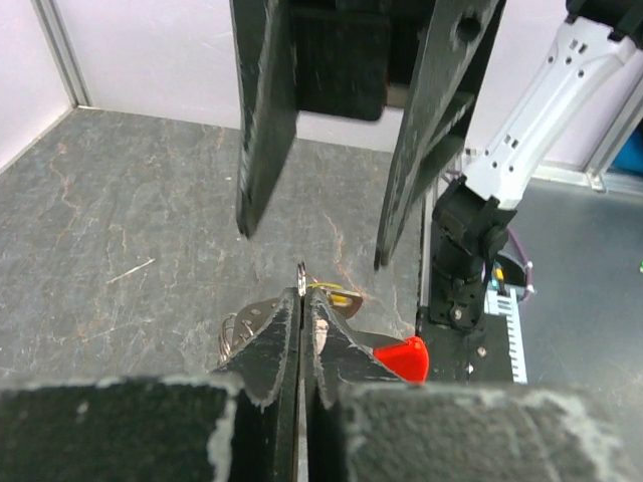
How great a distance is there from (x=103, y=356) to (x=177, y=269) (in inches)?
5.77

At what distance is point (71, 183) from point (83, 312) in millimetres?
274

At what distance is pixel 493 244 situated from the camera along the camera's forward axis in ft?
1.690

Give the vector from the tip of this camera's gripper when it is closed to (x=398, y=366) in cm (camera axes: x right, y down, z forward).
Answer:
(3.7, 3.0, 2.2)

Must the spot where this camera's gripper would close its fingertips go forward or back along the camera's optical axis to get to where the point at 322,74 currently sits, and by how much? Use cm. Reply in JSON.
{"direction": "forward", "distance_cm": 4.2}

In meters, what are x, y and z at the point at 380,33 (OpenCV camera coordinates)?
(0.023, -0.082, 0.172)

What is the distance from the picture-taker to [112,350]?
0.504m

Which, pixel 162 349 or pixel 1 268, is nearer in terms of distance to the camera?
pixel 162 349

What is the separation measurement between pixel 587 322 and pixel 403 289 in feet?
0.786

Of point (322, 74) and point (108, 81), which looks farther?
point (108, 81)

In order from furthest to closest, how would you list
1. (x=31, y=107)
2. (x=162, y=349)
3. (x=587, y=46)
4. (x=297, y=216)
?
(x=31, y=107) → (x=297, y=216) → (x=162, y=349) → (x=587, y=46)

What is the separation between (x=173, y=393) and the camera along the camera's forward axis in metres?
0.033

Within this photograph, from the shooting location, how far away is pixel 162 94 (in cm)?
86.2

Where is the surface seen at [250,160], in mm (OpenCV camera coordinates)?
(-25, -29, 155)

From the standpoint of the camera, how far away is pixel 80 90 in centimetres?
87.5

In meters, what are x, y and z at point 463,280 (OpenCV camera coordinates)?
(0.189, 0.053, 0.585)

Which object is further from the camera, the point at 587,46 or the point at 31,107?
the point at 31,107

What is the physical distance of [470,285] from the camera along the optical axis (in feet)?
1.928

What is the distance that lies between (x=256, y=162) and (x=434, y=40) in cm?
7.1

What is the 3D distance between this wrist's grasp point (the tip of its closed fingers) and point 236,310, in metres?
0.426

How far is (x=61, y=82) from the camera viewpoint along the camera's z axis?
0.850 metres

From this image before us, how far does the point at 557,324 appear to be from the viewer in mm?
568

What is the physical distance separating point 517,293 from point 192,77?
0.681 metres

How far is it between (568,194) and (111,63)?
2.894ft

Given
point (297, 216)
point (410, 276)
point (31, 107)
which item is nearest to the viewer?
point (410, 276)

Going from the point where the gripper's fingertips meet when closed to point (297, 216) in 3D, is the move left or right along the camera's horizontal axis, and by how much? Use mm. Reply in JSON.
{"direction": "left", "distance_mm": 31}

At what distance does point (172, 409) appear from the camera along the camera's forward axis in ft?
0.105
